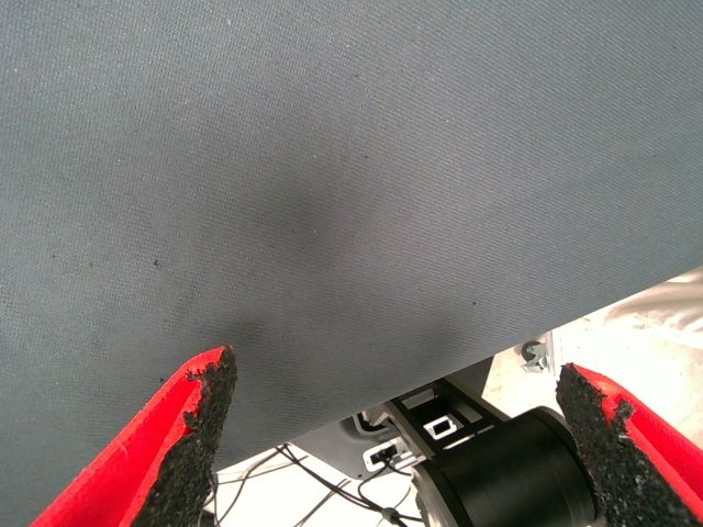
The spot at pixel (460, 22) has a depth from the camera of 130 millimeters.
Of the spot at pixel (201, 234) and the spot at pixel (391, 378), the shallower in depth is the spot at pixel (201, 234).
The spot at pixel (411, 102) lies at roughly 133 millimeters from the camera.
